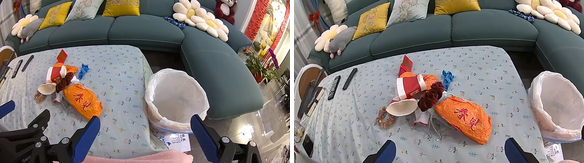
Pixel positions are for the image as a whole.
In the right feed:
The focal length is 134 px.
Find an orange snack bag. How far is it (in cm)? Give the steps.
Position in the image: (466, 117)
Edges: (444, 100), (490, 133)
Span in pixels = sqrt((490 - 444)^2 + (133 - 100)^2) = 57 px
Real span: about 14.4 cm
Distance = focal length * real span / span in pixels = 134 * 14.4 / 57 = 33.9 cm
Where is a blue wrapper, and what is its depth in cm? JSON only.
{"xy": [447, 76], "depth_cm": 45.7}
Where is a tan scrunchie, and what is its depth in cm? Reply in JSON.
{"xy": [384, 117], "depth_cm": 40.6}
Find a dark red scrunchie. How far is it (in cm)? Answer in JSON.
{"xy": [431, 96], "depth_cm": 33.2}
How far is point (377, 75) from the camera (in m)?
0.551
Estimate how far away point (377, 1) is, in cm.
110.6
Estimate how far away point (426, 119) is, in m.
0.348
